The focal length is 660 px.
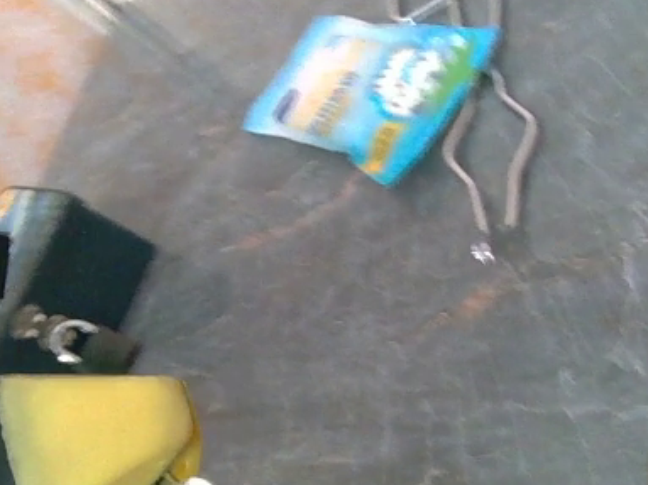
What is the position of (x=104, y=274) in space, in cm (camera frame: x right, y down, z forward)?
(-14.8, 2.2, 43.9)

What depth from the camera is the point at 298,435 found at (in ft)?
1.009

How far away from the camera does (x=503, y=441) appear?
24.3cm

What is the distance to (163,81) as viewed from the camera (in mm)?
589

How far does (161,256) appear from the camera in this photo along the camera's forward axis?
460 mm

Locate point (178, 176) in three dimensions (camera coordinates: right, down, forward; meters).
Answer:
(-0.109, -0.049, 0.493)

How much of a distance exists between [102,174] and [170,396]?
483 millimetres

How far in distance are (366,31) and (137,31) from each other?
0.374 m

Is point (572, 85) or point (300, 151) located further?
point (300, 151)

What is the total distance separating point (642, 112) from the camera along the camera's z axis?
0.878 ft

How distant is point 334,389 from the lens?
306 millimetres

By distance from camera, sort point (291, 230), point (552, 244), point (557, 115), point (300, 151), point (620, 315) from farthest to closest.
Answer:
point (300, 151) → point (291, 230) → point (557, 115) → point (552, 244) → point (620, 315)

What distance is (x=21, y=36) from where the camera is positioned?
29.77 inches

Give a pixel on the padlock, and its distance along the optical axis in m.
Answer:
(70, 337), 0.416 m

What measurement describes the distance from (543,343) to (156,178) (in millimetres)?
354

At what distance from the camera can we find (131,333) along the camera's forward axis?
440mm

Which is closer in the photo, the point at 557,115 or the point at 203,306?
the point at 557,115

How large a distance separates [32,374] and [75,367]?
2.6 centimetres
